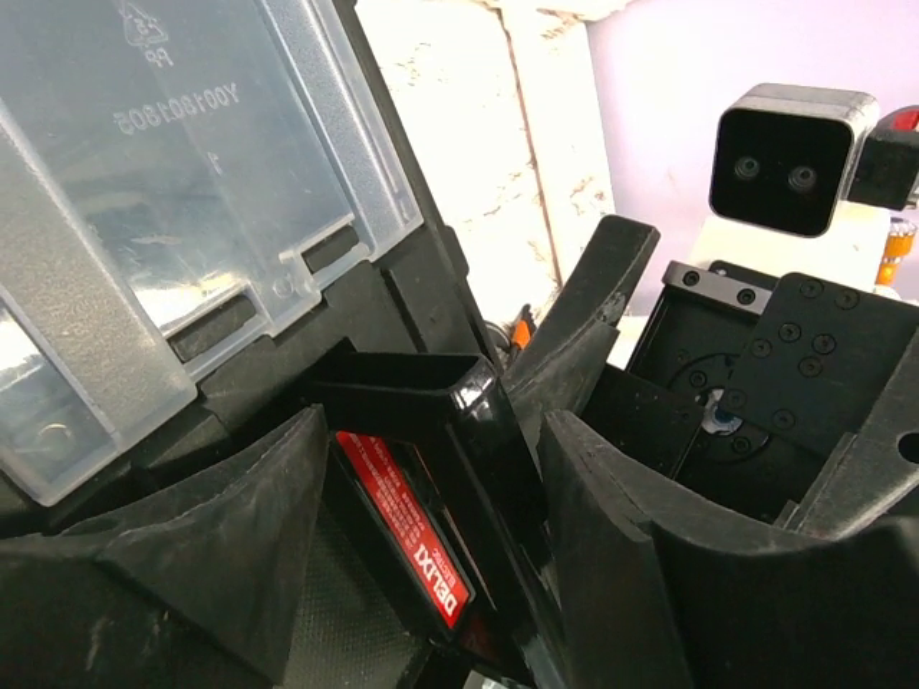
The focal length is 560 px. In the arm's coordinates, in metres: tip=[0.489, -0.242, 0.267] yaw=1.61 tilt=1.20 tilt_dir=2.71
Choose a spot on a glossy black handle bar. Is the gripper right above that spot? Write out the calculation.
Glossy black handle bar: at (496, 460)
Going straight down, the gripper lands at: (439, 422)
Error right in the picture ≈ -0.003 m
Error up in the picture ≈ -0.009 m
Picture right, in the arm's axes = (cos(yaw), sin(yaw)) = (cos(1.61), sin(1.61)) = (-0.039, 0.999)
Picture up, in the arm's axes = (-sin(yaw), cos(yaw)) = (-0.999, -0.039)
Move = error right * picture right + error up * picture up = -0.003 * (-0.039, 0.999) + (-0.009) * (-0.999, -0.039) = (0.009, -0.003) m
Target = tip + move = (0.489, -0.242) + (0.009, -0.003) = (0.498, -0.245) m
Distance to move = sqrt(0.009^2 + (-0.003)^2) = 0.009 m
Lined up (within 0.02 m)? 0.009 < 0.02, so yes
